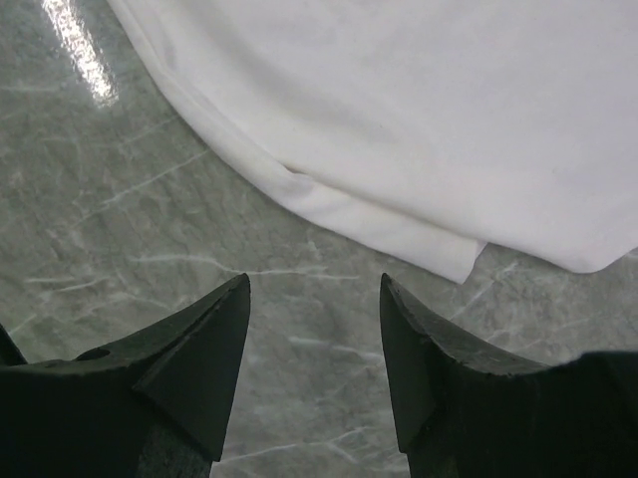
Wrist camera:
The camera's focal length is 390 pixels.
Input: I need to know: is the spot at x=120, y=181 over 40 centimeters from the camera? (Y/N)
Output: N
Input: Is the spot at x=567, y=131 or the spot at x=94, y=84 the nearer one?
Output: the spot at x=94, y=84
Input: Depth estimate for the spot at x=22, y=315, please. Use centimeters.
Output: 21.4 centimeters
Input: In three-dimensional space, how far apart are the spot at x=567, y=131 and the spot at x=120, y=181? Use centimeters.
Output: 27.2 centimeters
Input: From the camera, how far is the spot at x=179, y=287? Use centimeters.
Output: 22.7 centimeters
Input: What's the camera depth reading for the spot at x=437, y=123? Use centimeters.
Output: 23.3 centimeters
